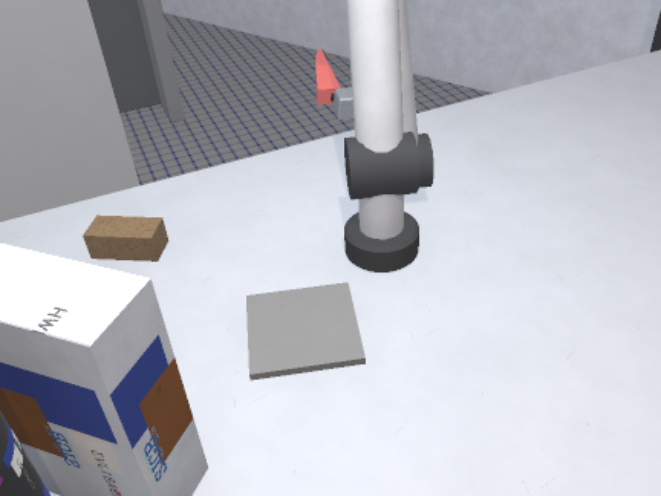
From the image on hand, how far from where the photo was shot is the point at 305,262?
71.7 cm

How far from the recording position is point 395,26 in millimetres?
590

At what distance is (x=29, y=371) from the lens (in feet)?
1.316

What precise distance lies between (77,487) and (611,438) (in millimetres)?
416

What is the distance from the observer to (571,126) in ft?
3.017

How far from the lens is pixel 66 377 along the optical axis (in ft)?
1.274

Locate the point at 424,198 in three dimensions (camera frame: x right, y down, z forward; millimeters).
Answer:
(117, -61, 800)

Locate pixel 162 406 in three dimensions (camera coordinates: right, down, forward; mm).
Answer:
(-112, 106, 440)

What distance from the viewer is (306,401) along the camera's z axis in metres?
0.570

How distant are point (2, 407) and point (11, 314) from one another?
0.107 meters

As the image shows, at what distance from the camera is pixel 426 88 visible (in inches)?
111.18

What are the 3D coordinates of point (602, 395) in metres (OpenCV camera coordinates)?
(0.234, 0.127, 0.554)

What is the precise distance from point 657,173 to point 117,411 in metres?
0.712

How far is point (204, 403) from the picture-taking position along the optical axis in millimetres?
575

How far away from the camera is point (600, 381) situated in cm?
56.6
